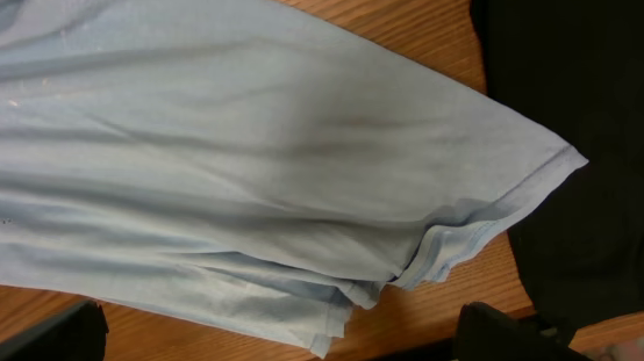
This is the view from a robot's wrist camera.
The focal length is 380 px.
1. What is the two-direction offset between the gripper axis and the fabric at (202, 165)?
6.4 centimetres to the left, 4.3 centimetres down.
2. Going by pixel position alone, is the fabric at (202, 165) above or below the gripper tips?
Above.
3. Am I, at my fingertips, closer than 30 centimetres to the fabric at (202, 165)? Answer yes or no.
Yes.
